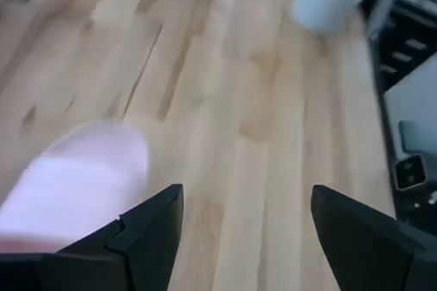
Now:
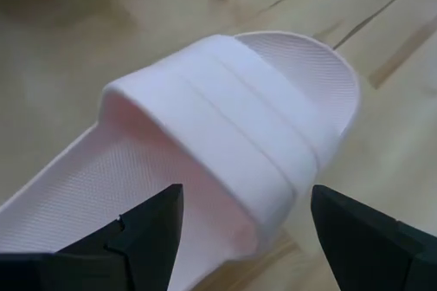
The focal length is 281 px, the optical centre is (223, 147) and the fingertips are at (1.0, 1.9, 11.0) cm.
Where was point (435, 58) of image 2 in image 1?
[192, 79]
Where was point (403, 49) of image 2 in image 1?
[170, 84]
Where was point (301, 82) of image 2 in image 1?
[110, 151]
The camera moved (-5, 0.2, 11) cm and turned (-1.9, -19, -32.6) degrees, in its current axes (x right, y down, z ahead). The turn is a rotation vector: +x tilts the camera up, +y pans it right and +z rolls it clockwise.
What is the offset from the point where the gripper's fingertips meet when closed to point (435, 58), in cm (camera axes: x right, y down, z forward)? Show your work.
In image 1: (192, 79)
Lens distortion: small
Corrected for the turn = (192, 79) rotated by (1.9, 19, 32.6) degrees = (328, 87)
Disparity in x = 328 - 435 = -107 px
Pixels from centre = 328 - 223 = 105 px
Depth = (focal length * move right - pixels from centre * move ahead) / disparity = (281 * (-5) - 105 * 11) / (-107) = (-1405 - 1155) / (-107) = -2560 / (-107) = 23.9 cm
Right of the camera ≈ 18.3 cm
Down from the camera ≈ -7.7 cm
Offset = (right, down, depth) - fingertips = (18.3, -7.7, 23.9) - (1.0, 1.9, 11.0) = (17.3, -9.6, 12.9) cm
Between the fingers? no
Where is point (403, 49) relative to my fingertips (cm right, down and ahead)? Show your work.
In image 1: (170, 84)
Lens distortion: small
Corrected for the turn = (170, 84) rotated by (1.9, 19, 32.6) degrees = (305, 81)
Disparity in x = 305 - 403 = -98 px
Pixels from centre = 305 - 223 = 82 px
Depth = (focal length * move right - pixels from centre * move ahead) / disparity = (281 * (-5) - 82 * 11) / (-98) = (-1405 - 902) / (-98) = -2307 / (-98) = 23.5 cm
Right of the camera ≈ 15.3 cm
Down from the camera ≈ -8.3 cm
Offset = (right, down, depth) - fingertips = (15.3, -8.3, 23.5) - (1.0, 1.9, 11.0) = (14.3, -10.2, 12.5) cm
Between the fingers? no
